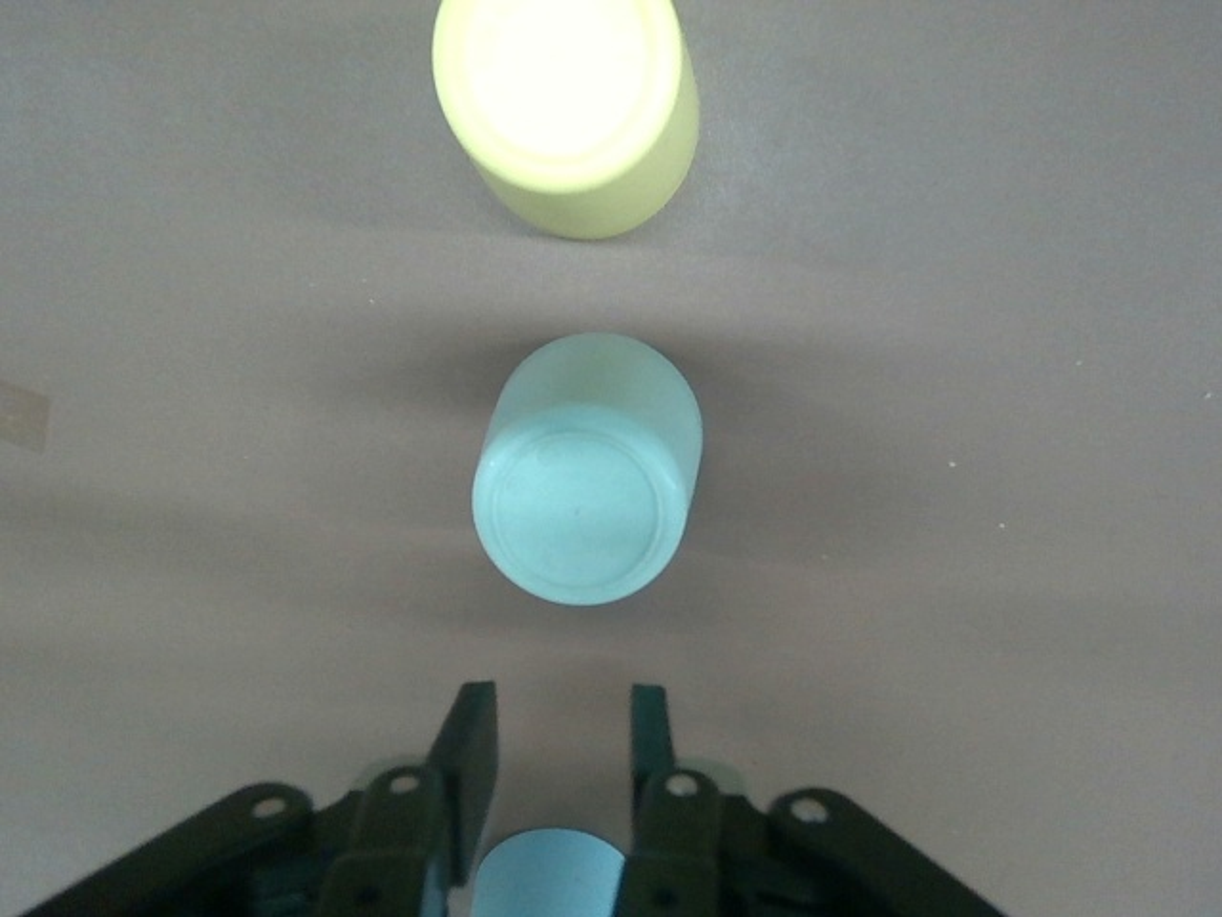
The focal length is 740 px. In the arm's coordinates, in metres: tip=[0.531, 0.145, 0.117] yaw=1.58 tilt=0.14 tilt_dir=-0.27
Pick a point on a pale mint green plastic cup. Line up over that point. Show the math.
Pale mint green plastic cup: at (583, 488)
Spot straight below the gripper: (596, 539)
Gap right in the picture ~ 0.001 m
Gap up in the picture ~ 0.045 m
Picture right, in the arm's axes = (cos(yaw), sin(yaw)) = (cos(1.58), sin(1.58)) = (-0.009, 1.000)
Picture up, in the arm's axes = (-sin(yaw), cos(yaw)) = (-1.000, -0.009)
Move = gap right * picture right + gap up * picture up = 0.001 * (-0.009, 1.000) + 0.045 * (-1.000, -0.009) = (-0.045, 0.001) m
Target = tip + move = (0.531, 0.145) + (-0.045, 0.001) = (0.486, 0.146) m
Distance to move = sqrt((-0.045)**2 + 0.001**2) = 0.045 m
Lined up already (within 0.02 m)? 0.045 >= 0.02, so no
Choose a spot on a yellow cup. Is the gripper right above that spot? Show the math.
Yellow cup: at (569, 104)
Spot straight below the gripper: (596, 539)
Gap right in the picture ~ 0.000 m
Gap up in the picture ~ 0.136 m
Picture right, in the arm's axes = (cos(yaw), sin(yaw)) = (cos(1.58), sin(1.58)) = (-0.009, 1.000)
Picture up, in the arm's axes = (-sin(yaw), cos(yaw)) = (-1.000, -0.009)
Move = gap right * picture right + gap up * picture up = 0.000 * (-0.009, 1.000) + 0.136 * (-1.000, -0.009) = (-0.136, -0.001) m
Target = tip + move = (0.531, 0.145) + (-0.136, -0.001) = (0.395, 0.144) m
Distance to move = sqrt((-0.136)**2 + (-0.001)**2) = 0.136 m
Lined up (within 0.02 m)? 0.136 >= 0.02, so no
